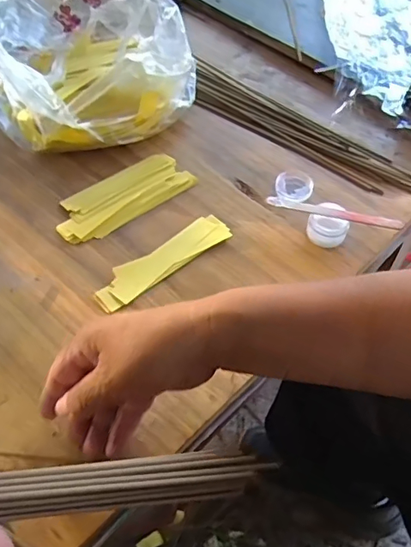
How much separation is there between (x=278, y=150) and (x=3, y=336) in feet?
1.08

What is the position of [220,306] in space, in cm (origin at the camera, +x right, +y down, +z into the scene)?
(0.9, 1.9, 28.3)

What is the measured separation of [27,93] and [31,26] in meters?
0.13

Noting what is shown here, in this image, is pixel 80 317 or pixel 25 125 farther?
pixel 25 125

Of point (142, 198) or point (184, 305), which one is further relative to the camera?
point (142, 198)

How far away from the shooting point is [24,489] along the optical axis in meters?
0.21

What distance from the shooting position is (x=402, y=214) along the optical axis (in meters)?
0.47

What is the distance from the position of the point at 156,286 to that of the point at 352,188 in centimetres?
22.8

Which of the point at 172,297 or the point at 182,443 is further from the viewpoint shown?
the point at 172,297

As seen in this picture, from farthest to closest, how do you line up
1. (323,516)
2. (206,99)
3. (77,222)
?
1. (323,516)
2. (206,99)
3. (77,222)

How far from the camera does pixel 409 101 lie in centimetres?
54.2

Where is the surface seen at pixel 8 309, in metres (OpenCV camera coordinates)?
(-0.162, 0.030, 0.409)

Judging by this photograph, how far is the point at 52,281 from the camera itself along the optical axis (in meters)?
0.43

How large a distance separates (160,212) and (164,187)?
0.094 feet

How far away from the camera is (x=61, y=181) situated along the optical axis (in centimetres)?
50.4

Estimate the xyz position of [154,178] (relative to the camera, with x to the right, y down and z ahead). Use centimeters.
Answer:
(-5.0, -9.4, 49.3)

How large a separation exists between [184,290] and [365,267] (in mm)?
166

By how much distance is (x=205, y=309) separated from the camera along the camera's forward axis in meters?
0.28

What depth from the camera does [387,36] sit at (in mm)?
613

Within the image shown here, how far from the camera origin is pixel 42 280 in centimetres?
42.8

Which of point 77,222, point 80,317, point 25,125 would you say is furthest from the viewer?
point 25,125

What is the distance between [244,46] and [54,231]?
0.37 m

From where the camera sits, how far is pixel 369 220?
440 mm
